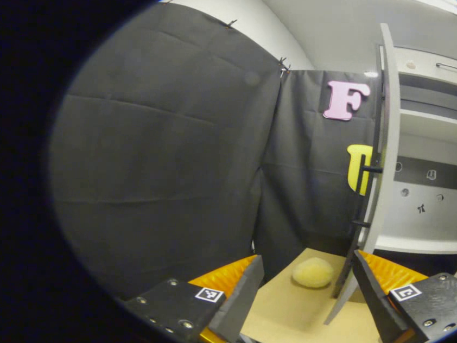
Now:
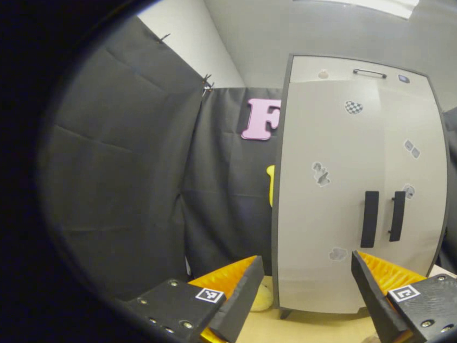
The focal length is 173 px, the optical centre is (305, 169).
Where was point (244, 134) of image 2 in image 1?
[326, 114]
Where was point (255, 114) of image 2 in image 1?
[336, 96]
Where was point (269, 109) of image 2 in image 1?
[349, 92]
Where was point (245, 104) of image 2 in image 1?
[325, 86]
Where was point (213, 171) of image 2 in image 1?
[295, 148]
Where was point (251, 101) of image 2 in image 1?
[330, 83]
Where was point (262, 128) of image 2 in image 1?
[344, 109]
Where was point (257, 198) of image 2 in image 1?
[336, 175]
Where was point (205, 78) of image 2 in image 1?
[280, 60]
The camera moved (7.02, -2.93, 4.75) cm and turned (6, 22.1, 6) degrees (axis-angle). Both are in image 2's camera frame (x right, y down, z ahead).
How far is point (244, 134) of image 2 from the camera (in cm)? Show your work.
In image 1: (326, 114)
Lens distortion: too large to triangulate
Depth ≈ 100.3 cm
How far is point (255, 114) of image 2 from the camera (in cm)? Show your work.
In image 1: (336, 96)
Lens distortion: too large to triangulate
Depth ≈ 104.0 cm
